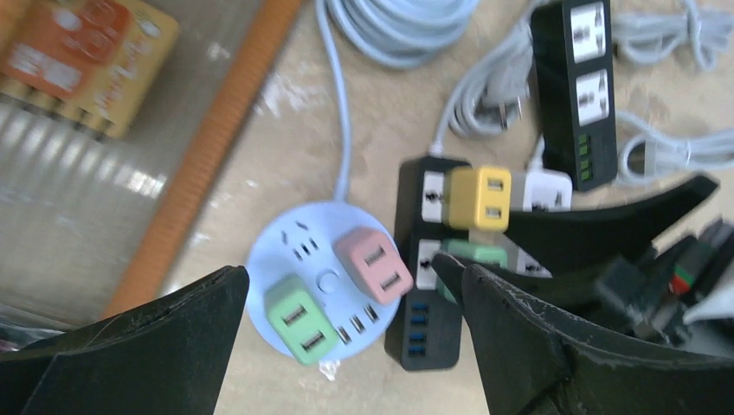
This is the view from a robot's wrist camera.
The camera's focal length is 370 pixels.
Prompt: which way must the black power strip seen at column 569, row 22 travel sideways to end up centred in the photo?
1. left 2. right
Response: 1

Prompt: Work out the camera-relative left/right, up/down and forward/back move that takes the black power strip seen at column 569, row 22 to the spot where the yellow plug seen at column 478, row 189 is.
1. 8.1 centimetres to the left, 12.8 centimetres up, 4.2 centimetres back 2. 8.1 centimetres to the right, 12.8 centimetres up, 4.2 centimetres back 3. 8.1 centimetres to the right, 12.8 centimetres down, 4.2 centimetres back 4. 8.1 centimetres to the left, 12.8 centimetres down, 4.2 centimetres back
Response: 4

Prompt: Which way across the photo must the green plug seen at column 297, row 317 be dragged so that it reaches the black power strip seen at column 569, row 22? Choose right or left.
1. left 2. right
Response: 2

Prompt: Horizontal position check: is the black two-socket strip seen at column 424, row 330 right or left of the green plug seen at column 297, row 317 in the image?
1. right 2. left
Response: 1

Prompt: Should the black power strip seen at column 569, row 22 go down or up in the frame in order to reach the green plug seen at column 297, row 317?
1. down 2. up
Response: 1

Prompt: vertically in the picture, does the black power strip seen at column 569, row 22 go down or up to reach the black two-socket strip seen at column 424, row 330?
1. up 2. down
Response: 2

